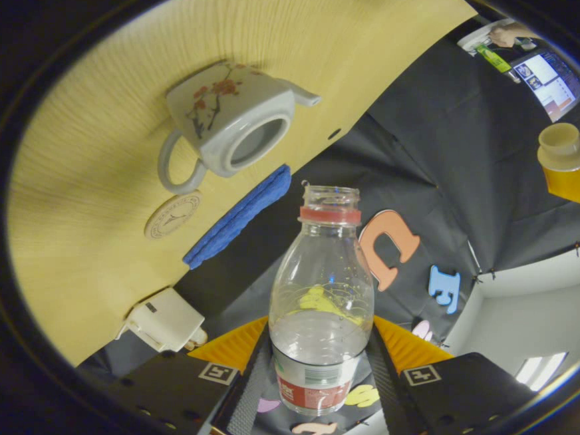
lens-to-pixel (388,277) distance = 75.8 centimetres
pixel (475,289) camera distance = 96.7 centimetres
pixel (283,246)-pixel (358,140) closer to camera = pixel (283,246)
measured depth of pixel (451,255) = 88.5 centimetres
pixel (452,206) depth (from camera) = 83.6 centimetres
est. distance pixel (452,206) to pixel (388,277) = 53.8 centimetres
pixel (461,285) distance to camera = 90.9 centimetres
